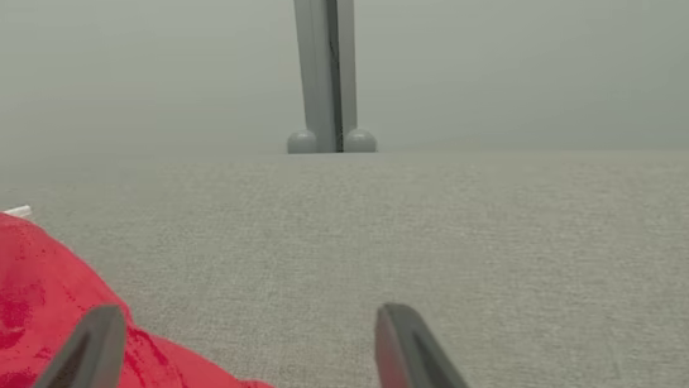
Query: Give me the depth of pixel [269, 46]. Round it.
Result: Roughly 75 cm.
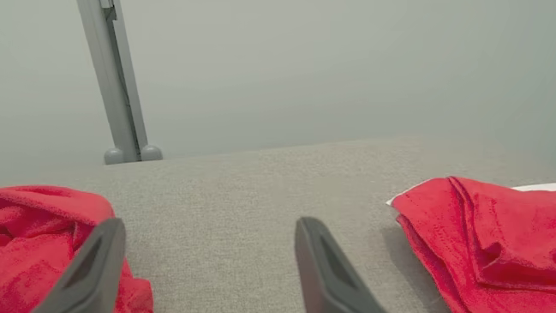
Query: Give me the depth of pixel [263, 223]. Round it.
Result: Roughly 33 cm.
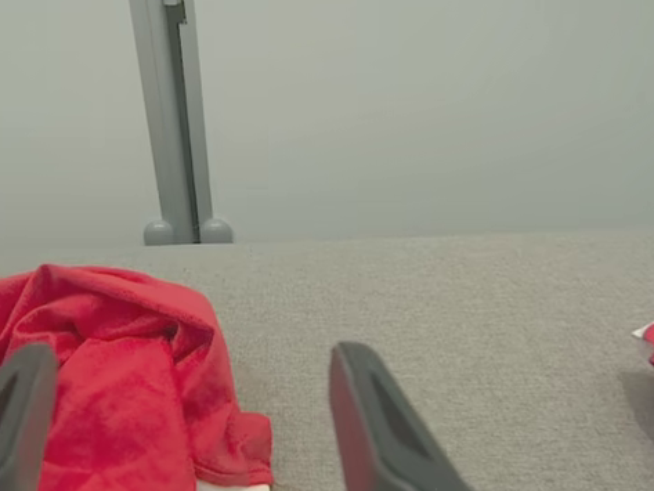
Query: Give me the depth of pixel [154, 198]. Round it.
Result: Roughly 81 cm.
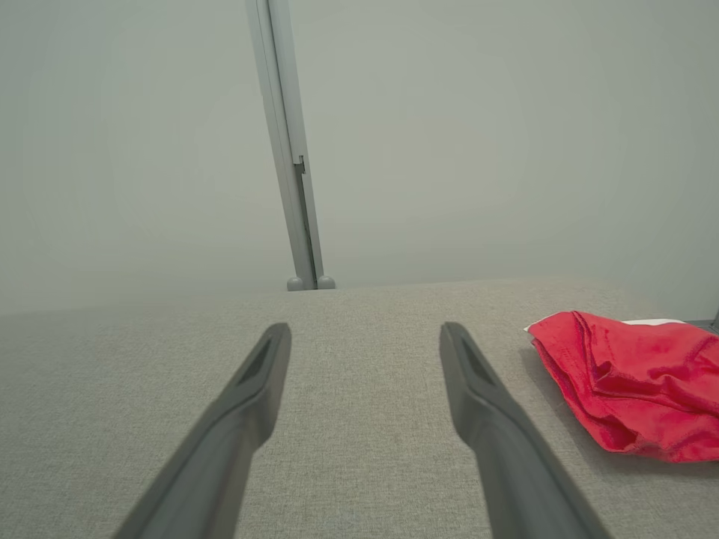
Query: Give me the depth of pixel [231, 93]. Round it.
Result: Roughly 69 cm.
